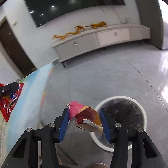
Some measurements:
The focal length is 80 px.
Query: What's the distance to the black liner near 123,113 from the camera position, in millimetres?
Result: approximately 349mm
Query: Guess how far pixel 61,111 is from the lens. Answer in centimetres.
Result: approximately 70.9cm
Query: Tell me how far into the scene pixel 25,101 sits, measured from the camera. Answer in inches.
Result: approximately 8.8in
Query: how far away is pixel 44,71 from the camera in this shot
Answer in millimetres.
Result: approximately 315mm
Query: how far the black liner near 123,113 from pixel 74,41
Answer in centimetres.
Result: approximately 102.6cm
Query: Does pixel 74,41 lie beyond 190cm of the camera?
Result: no
